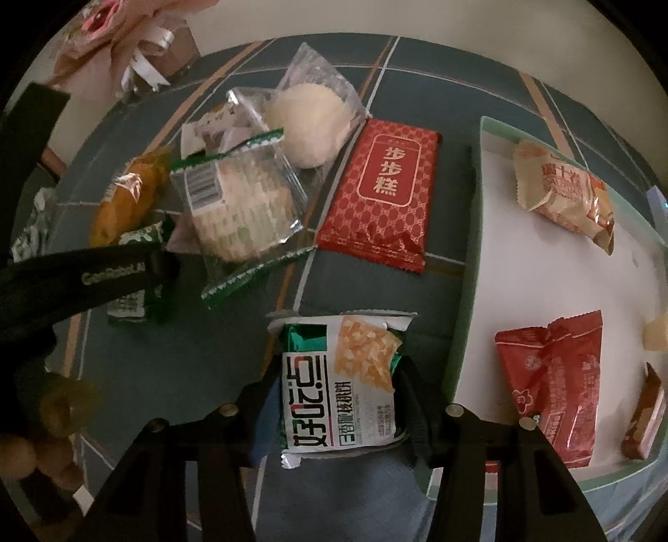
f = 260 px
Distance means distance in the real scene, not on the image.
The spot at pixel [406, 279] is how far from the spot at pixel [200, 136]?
Measured point to point, the spot at pixel [200, 136] and the spot at pixel [406, 279] are 201 millimeters apart.
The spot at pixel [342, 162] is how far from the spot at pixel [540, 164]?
Measured point to point, the spot at pixel [540, 164] and the spot at pixel [342, 162] are 135 millimeters apart.
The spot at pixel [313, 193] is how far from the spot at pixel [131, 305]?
Measured point to point, the spot at pixel [131, 305] and the spot at pixel [313, 193] are 130 millimeters apart.
